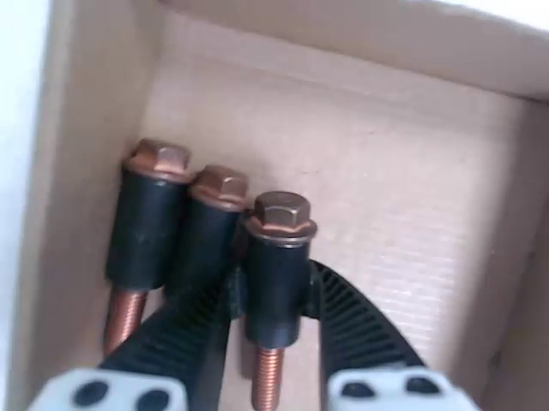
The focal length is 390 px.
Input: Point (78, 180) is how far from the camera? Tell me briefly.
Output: I'd estimate 9.0 cm.
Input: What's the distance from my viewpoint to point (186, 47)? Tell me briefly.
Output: Around 11.9 cm.
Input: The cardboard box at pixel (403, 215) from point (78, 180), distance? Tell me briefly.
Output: Roughly 9.9 cm.
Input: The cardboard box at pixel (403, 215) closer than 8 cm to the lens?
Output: No
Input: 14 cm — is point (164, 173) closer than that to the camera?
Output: Yes
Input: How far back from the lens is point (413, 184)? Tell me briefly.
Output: It's 13.1 cm away.
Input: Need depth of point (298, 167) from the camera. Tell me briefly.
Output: Somewhere near 12.8 cm.
